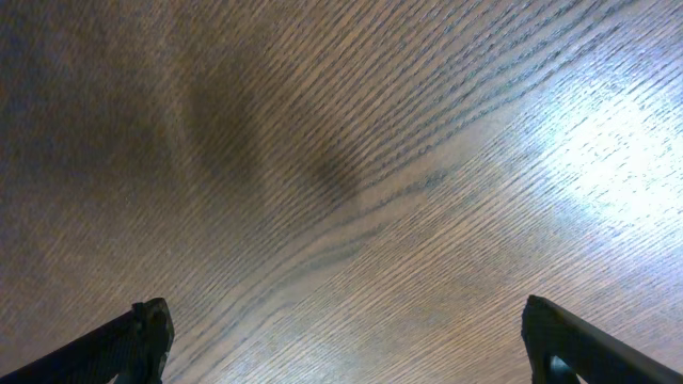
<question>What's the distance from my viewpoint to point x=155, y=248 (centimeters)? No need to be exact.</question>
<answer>Roughly 17 centimeters.</answer>
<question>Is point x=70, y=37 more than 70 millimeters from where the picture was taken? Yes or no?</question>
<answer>Yes.</answer>
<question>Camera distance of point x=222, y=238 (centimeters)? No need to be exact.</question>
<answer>Roughly 16 centimeters.</answer>
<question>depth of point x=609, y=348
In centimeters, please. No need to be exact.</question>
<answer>Roughly 7 centimeters.</answer>
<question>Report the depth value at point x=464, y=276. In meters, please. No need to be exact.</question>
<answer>Roughly 0.17 meters.</answer>
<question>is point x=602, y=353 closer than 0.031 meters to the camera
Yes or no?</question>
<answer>No.</answer>
